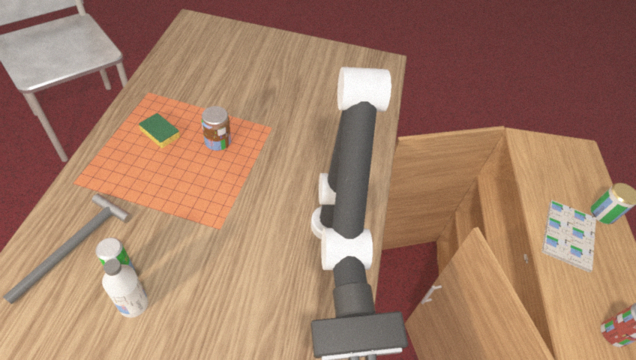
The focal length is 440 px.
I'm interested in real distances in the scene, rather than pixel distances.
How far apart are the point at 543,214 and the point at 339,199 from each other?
2.641 ft

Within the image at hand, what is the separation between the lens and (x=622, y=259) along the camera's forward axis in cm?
121.6

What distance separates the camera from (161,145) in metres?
1.268

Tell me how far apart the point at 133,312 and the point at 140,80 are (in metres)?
0.801

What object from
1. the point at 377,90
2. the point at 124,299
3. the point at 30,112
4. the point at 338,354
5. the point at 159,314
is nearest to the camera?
the point at 338,354

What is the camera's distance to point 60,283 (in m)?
1.009

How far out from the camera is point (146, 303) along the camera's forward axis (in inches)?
38.95

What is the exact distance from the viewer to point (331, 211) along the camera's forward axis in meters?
1.071

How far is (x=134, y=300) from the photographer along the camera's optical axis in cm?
92.9

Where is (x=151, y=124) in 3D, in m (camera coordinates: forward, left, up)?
(1.291, 0.485, 0.161)

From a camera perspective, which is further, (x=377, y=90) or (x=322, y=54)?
(x=322, y=54)

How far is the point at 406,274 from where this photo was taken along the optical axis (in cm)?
196.7

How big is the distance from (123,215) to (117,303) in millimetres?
259

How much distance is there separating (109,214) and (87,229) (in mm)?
60

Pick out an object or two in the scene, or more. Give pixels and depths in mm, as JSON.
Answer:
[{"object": "hammer", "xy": [69, 245], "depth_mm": 1042}, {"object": "sponge", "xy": [159, 130], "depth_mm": 1282}, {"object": "jar", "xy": [216, 128], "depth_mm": 1219}, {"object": "bottle", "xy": [124, 289], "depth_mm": 879}]

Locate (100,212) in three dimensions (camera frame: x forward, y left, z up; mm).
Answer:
(1103, 542, -81)

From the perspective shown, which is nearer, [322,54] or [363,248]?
[363,248]

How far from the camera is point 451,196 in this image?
1778 millimetres
